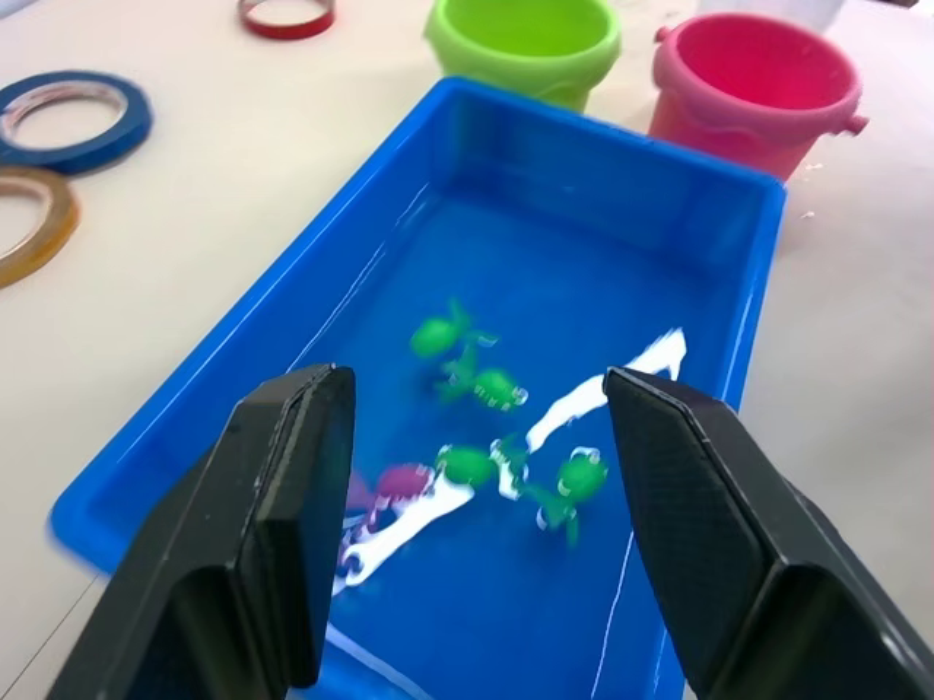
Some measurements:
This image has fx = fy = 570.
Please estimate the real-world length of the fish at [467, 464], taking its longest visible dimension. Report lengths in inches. Roughly 0.9 in.
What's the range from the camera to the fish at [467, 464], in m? Roughly 0.230 m.
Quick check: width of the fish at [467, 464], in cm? Roughly 1.5 cm.
